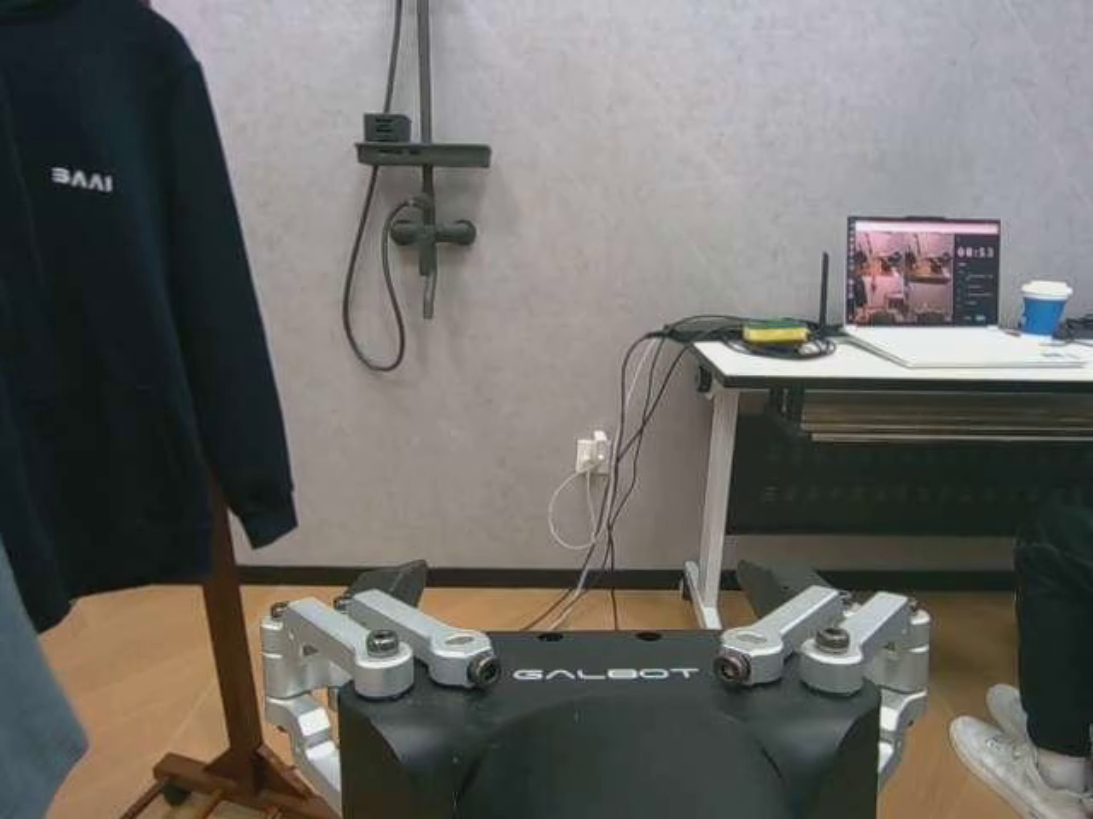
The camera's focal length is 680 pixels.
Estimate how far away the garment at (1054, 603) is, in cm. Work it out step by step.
Actual size ~ 40.7 cm
Opposite edges: (1054, 505), (1054, 751)
Size in pixels = 751 - 505 = 246 px
Distance from the camera = focal length * actual size / size in pixels = 680 * 40.7 / 246 = 112.5 cm
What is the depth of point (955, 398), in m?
1.317
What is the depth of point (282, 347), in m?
1.614
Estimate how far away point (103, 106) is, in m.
0.646
